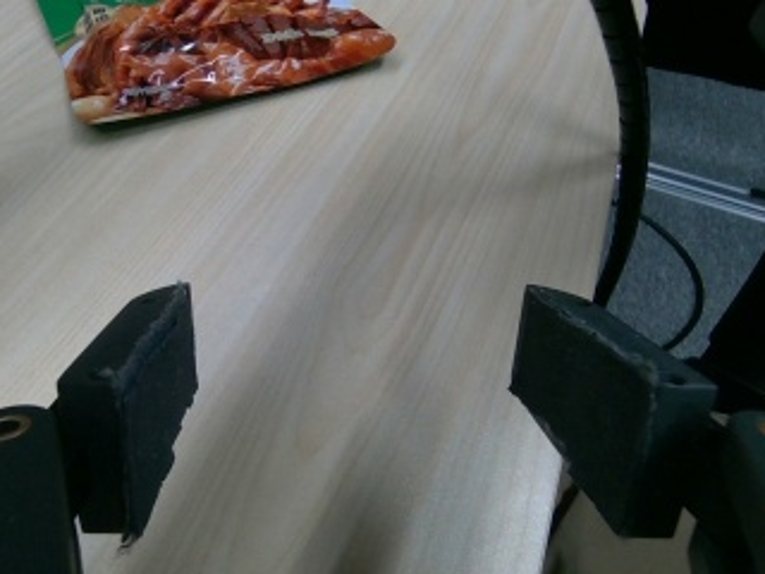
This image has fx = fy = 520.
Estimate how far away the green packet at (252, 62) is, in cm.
26.6
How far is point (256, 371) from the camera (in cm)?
16.7
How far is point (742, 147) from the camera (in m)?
1.248
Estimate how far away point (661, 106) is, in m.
1.334
